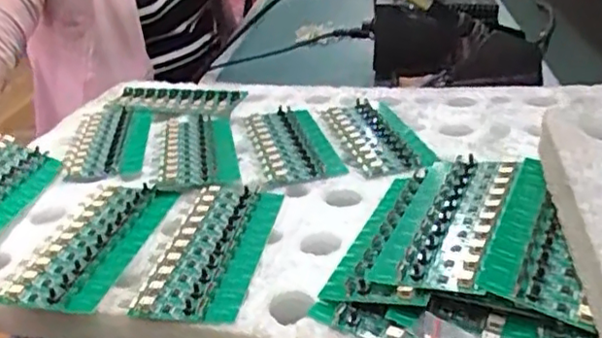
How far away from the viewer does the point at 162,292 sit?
363 millimetres

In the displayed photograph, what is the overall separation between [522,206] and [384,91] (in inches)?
11.07

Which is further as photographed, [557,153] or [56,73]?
[56,73]

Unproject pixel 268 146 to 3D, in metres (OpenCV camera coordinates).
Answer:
(-0.027, -0.019, 0.523)

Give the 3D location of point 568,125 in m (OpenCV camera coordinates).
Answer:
(0.159, -0.026, 0.373)

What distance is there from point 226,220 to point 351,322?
133 millimetres

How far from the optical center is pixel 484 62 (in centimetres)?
68.3

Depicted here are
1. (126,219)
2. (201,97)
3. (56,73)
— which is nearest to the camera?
(126,219)

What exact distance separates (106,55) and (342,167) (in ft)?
1.93

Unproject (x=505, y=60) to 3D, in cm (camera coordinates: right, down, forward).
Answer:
(21.7, -11.5, 66.8)

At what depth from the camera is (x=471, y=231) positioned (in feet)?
1.15

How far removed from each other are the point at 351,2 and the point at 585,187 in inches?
36.95

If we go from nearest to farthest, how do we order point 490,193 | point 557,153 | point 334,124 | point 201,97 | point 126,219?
point 557,153 → point 490,193 → point 126,219 → point 334,124 → point 201,97

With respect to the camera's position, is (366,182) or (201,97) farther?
(201,97)

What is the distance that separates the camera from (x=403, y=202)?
0.41 metres

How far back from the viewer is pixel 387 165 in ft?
1.57

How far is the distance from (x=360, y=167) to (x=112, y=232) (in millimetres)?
189

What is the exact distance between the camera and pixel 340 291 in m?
0.34

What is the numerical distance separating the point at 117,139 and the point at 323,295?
0.30 m

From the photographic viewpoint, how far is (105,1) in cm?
91.3

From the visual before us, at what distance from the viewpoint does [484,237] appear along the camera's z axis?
0.34 metres

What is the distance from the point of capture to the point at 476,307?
0.32 meters

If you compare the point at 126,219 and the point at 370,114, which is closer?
the point at 126,219
